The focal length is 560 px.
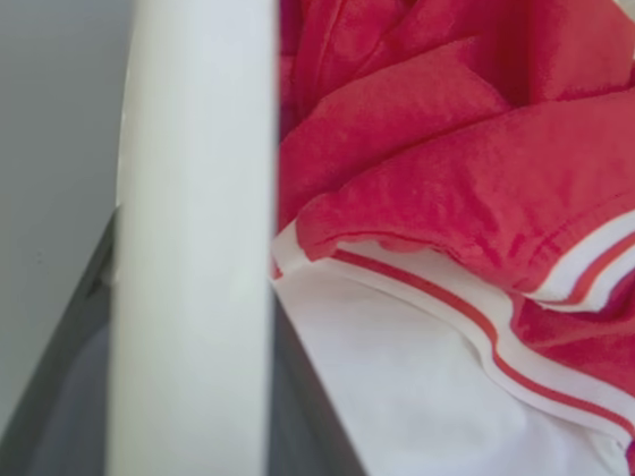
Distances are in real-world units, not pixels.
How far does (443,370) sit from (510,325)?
2.5cm

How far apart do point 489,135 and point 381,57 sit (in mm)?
47

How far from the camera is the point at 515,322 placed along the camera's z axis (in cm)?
19.0

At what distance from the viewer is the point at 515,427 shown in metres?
0.192

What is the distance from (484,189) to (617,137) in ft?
0.149

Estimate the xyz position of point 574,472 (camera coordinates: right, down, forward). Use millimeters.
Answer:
(72, 67, 190)

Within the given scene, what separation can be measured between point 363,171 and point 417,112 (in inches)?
0.88

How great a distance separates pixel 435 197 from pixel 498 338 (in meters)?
0.051

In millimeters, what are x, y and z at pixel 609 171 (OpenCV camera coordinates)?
(76, -19, 172)

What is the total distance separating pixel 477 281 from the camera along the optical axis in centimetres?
17.8

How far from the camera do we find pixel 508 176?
0.160 m

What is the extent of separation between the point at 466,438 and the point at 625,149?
3.65 inches

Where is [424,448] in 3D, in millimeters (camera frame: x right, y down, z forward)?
(29, 60, 177)

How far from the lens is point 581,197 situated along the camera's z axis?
0.168 metres

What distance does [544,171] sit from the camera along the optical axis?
6.46 inches

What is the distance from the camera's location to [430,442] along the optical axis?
178mm

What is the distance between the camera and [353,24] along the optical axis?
18.4cm

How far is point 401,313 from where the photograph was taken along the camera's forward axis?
17.8 cm
